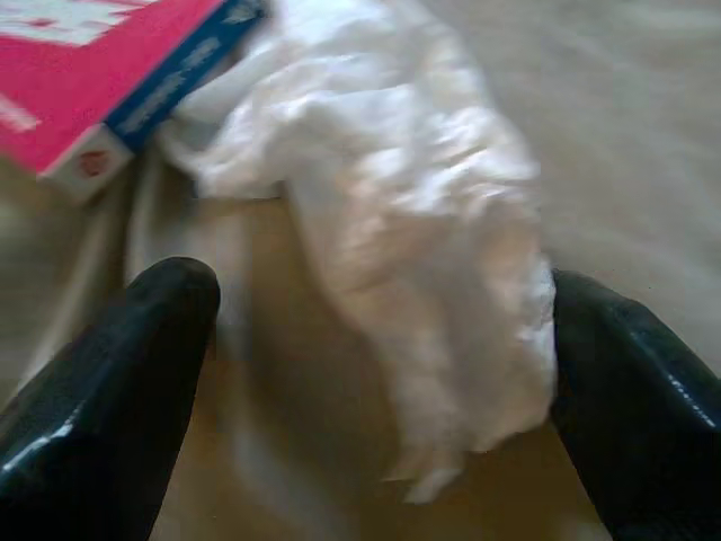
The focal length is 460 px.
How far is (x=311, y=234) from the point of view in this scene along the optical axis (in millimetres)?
85

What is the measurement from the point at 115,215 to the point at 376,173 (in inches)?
2.75

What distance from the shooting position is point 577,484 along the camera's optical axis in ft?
0.272

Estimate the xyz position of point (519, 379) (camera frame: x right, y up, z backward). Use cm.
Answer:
(2.7, -1.9, -7.6)

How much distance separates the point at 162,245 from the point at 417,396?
0.069m

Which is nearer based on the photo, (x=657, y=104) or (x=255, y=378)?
(x=255, y=378)

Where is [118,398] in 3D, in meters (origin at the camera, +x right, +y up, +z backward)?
(-0.031, -0.017, -0.057)

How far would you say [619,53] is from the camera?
12.1 cm

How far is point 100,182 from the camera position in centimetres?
10.4

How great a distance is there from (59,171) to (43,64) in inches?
1.15

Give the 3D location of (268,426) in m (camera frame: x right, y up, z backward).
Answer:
(-0.018, -0.032, -0.090)

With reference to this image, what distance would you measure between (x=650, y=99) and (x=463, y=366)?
0.091 metres

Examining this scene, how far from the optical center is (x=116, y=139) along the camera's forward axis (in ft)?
0.338

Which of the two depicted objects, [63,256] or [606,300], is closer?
[606,300]

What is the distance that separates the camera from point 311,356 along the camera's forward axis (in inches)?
3.76

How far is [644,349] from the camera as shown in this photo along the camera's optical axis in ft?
0.208

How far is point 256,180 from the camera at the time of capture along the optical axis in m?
0.086

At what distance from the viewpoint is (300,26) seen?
9.6 centimetres

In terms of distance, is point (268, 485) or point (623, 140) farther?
point (623, 140)

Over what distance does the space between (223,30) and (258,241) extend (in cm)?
5.6

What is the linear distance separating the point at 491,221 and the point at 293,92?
4.5 centimetres
